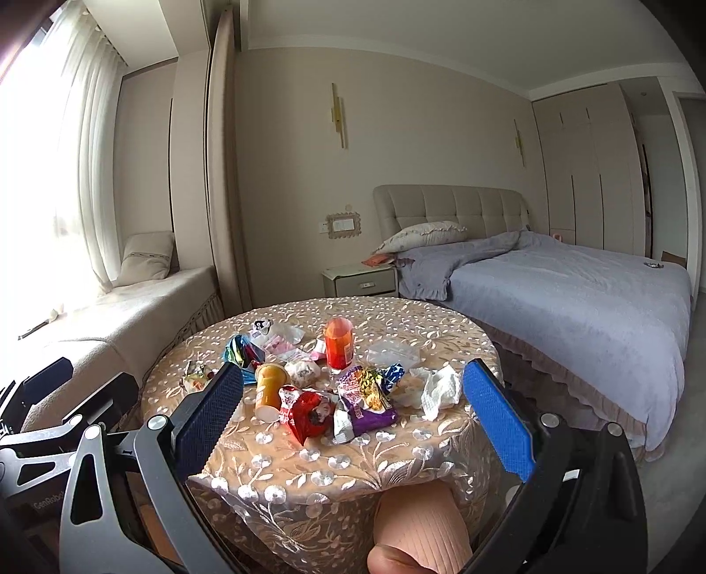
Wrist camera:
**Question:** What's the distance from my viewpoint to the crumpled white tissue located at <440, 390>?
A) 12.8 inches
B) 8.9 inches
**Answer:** A) 12.8 inches

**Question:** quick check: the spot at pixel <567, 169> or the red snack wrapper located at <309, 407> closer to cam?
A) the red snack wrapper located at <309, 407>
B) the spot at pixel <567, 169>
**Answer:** A) the red snack wrapper located at <309, 407>

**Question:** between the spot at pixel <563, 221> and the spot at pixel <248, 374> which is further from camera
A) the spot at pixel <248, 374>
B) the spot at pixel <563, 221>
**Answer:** B) the spot at pixel <563, 221>

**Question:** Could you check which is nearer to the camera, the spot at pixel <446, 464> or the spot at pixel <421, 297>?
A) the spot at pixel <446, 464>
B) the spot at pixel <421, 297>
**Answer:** A) the spot at pixel <446, 464>

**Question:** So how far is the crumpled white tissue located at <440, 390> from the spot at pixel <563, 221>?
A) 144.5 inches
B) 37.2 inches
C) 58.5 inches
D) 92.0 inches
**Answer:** A) 144.5 inches

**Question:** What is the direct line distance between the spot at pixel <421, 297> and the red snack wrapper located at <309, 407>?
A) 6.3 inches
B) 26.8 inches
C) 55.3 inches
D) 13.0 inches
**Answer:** C) 55.3 inches

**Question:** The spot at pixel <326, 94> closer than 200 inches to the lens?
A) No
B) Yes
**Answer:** B) Yes

